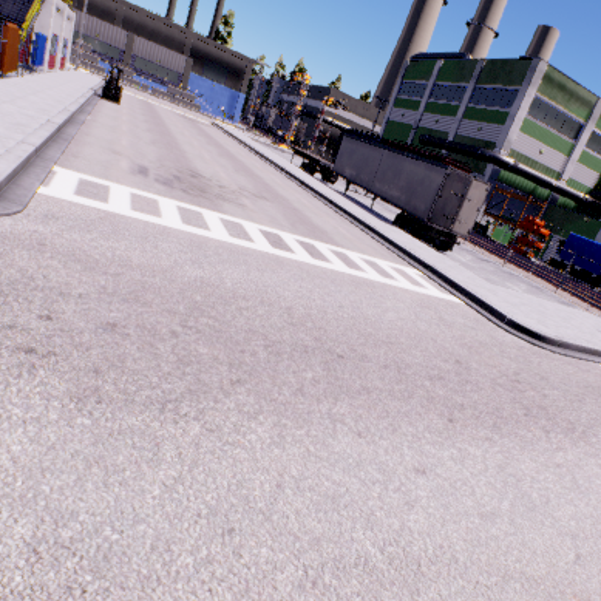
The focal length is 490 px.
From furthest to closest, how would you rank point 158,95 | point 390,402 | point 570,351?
point 158,95 → point 570,351 → point 390,402

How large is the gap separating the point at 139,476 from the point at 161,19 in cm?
9394

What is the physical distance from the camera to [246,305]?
26.2ft

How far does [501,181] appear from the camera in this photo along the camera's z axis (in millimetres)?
44318

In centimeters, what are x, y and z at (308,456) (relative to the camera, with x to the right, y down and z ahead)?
(9, 149, 462)

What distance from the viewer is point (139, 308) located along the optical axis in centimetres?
664

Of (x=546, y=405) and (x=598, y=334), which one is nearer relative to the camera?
(x=546, y=405)

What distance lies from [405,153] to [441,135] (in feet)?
92.7

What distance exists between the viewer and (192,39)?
86702 millimetres

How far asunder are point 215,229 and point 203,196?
3764mm

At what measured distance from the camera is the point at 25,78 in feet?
91.2

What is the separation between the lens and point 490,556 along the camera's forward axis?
396 centimetres

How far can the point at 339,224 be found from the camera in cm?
2015

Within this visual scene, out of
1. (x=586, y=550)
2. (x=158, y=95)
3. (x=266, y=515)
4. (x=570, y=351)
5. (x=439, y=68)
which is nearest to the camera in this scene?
(x=266, y=515)

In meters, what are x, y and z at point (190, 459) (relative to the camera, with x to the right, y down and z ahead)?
(-0.88, 1.32, 4.12)

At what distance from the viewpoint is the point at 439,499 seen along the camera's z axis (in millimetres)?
4544

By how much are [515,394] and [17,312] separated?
720 centimetres

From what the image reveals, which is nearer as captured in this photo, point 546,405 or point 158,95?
point 546,405

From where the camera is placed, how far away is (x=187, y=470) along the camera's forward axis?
3.99m

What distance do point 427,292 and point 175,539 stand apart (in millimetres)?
11327

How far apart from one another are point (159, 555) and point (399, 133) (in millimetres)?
62881

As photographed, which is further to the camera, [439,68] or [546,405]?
[439,68]

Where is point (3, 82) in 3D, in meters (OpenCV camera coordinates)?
(-11.60, -8.55, 22.47)
